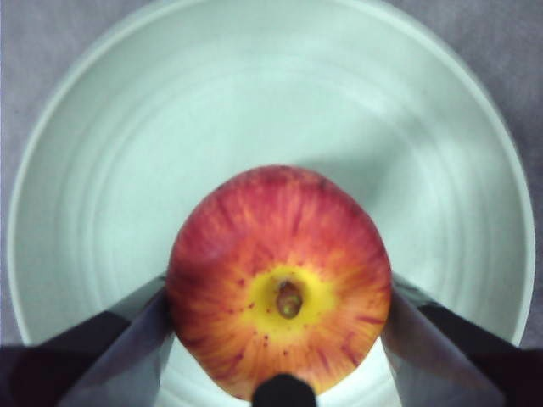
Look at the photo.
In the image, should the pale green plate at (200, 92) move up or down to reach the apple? down
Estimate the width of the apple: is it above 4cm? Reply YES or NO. YES
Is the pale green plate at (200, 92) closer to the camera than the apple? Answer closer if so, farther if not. farther
